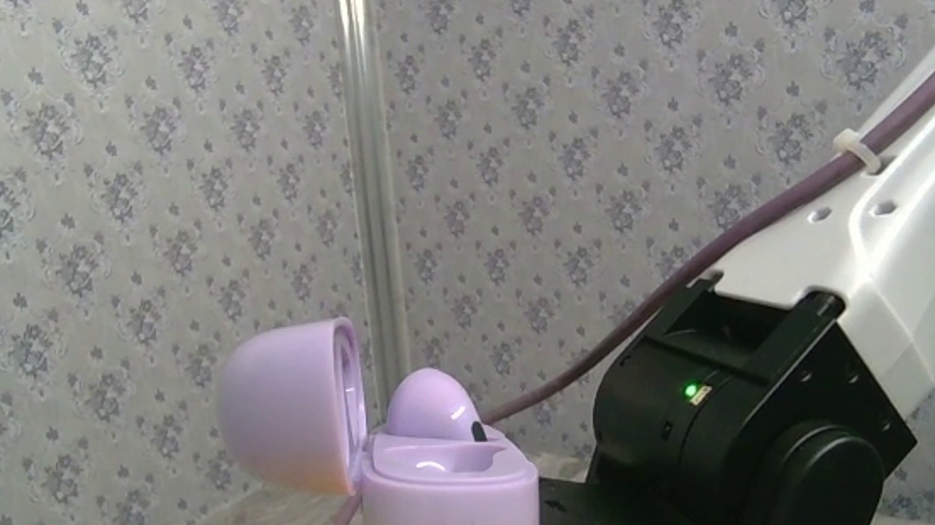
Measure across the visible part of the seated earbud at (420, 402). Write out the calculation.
True size ~ 1.2 cm
Opposite edges: (391, 401), (473, 405)
Apparent size = sqrt((473 - 391)**2 + (405 - 401)**2) = 82 px
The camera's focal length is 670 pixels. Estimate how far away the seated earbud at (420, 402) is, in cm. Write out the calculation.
Depth = focal length * true size / apparent size = 670 * 1.2 / 82 = 9.8 cm
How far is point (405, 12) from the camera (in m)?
0.873
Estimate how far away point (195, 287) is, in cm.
75.2
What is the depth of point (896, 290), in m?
0.196
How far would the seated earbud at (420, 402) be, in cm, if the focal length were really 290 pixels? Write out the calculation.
Depth = focal length * true size / apparent size = 290 * 1.2 / 82 = 4.2 cm
